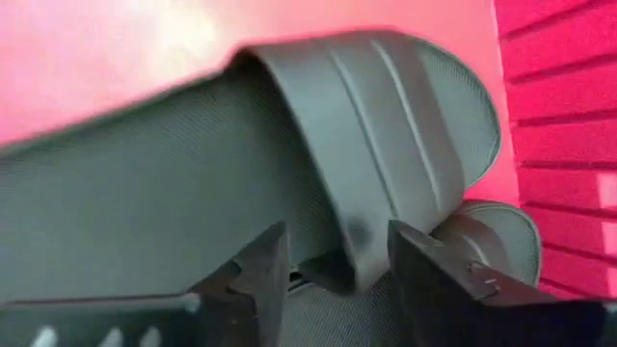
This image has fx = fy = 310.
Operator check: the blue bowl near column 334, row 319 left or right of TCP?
There isn't a blue bowl in this view.
